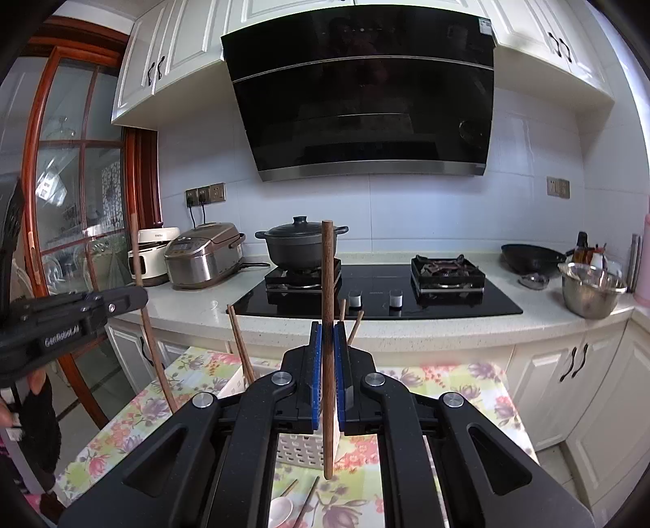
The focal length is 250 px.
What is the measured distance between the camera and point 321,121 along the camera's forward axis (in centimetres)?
75.9

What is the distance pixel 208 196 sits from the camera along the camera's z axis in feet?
3.679

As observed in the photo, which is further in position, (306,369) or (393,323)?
(393,323)

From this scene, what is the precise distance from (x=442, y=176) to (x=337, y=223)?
493mm

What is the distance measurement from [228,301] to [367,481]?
629 mm

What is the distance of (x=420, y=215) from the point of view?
0.976 m

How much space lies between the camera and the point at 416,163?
824mm

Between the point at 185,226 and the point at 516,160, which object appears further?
the point at 185,226

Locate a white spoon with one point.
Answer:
(280,509)

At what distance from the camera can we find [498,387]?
0.396 metres

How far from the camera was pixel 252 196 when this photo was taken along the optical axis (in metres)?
1.087

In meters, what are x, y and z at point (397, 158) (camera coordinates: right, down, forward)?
(0.255, -0.400, 0.823)

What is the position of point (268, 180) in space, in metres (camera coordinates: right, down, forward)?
(-0.239, -0.360, 0.965)

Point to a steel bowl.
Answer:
(591, 288)

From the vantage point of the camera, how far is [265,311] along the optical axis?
0.641 meters

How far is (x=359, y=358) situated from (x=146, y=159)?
5.235ft

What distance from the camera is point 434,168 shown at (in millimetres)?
825

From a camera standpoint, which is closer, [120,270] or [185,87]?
[185,87]

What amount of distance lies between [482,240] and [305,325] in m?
0.866

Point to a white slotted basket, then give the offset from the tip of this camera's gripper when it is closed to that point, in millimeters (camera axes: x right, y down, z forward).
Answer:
(300, 449), offset (-36, 208, 145)
